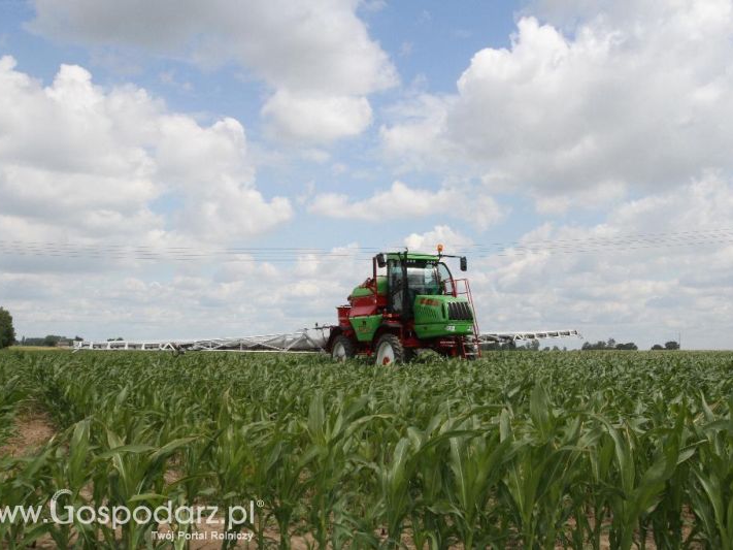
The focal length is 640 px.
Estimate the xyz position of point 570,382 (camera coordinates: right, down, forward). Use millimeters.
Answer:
(3073, 1618, 9572)

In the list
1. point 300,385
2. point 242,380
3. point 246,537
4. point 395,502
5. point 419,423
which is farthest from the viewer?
point 242,380

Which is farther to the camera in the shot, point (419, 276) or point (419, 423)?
point (419, 276)

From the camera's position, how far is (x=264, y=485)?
370cm

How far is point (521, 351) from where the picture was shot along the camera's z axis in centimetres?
2486

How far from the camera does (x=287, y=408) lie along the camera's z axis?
5.80 meters

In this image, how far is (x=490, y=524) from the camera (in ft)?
11.2

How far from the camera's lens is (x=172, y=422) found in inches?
226

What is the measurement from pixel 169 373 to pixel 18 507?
27.6 feet

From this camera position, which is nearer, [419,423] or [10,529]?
[10,529]

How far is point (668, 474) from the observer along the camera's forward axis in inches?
120

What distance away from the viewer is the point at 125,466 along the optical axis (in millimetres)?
3438

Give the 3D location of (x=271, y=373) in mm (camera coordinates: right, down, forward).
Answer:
(-1752, 1812, 11732)

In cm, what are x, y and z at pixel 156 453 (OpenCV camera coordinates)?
(-114, 97, 345)

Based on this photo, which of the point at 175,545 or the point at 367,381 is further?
the point at 367,381

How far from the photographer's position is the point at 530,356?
19129mm

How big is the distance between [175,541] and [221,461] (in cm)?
79

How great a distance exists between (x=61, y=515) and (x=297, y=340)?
103 ft

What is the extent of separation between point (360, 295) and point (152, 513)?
15.1 m

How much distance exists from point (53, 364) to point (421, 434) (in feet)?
39.2

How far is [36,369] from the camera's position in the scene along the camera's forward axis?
12.6 meters

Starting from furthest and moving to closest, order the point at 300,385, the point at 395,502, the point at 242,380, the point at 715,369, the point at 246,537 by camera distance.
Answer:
the point at 715,369, the point at 242,380, the point at 300,385, the point at 246,537, the point at 395,502

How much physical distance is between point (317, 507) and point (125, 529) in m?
1.04
